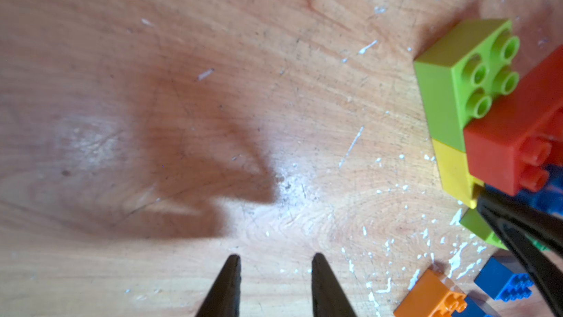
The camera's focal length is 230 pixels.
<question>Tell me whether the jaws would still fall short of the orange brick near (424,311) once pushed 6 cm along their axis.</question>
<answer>no</answer>
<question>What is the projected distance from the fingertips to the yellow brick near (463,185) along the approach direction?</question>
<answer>about 48 mm</answer>
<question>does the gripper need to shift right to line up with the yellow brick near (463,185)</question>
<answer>yes</answer>
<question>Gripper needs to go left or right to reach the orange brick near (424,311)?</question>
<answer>right</answer>
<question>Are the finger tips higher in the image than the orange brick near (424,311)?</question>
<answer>yes</answer>
